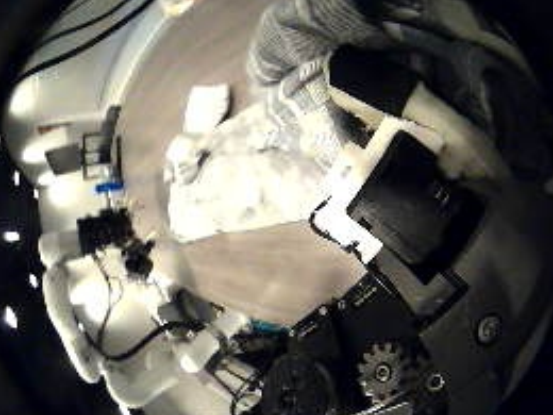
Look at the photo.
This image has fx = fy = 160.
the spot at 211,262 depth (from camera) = 44.8 cm
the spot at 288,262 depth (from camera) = 30.9 cm
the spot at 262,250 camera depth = 33.4 cm
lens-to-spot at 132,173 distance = 69.6 cm
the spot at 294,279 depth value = 31.0 cm
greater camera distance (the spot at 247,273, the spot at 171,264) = the spot at 171,264
